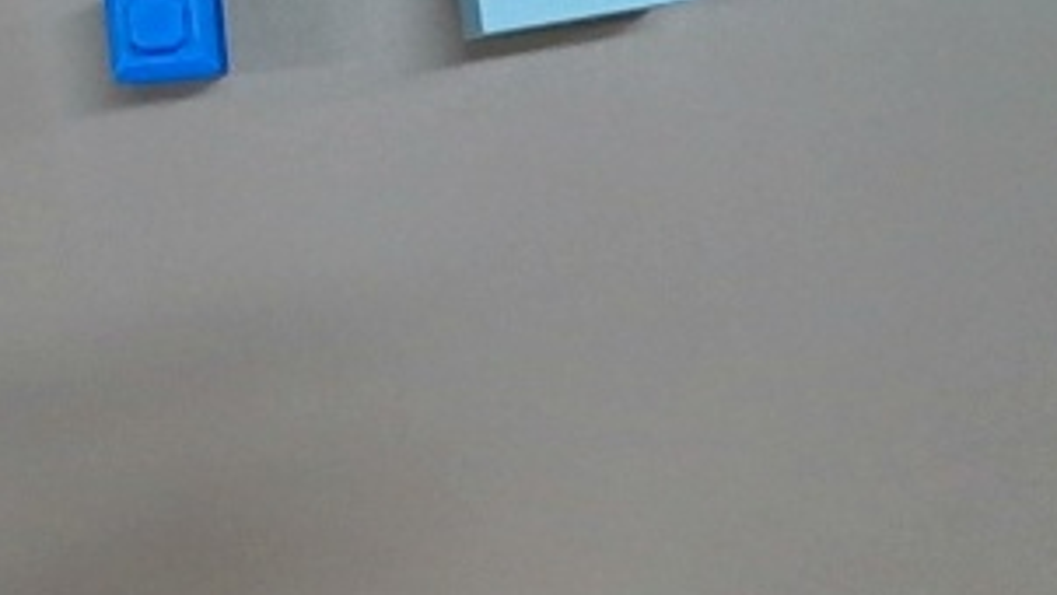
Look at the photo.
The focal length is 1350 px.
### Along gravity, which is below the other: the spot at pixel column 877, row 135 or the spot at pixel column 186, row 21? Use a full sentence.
The one that's lower is the spot at pixel column 877, row 135.

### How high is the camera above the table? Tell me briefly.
The camera is 644 millimeters above the table.

